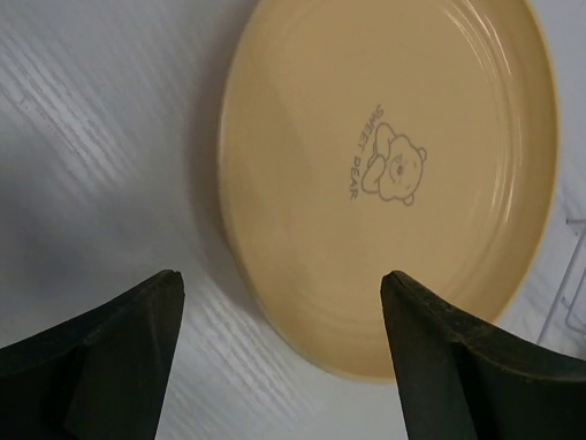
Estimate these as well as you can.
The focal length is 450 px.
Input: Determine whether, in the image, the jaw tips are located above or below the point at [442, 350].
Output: The jaw tips appear above the point at [442, 350] in the image.
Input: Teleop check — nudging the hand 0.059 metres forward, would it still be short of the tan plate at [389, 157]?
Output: Yes
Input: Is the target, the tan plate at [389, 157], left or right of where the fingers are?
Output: Easy: right.
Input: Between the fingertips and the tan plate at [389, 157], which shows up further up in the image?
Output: In the image, the tan plate at [389, 157] appears further up.
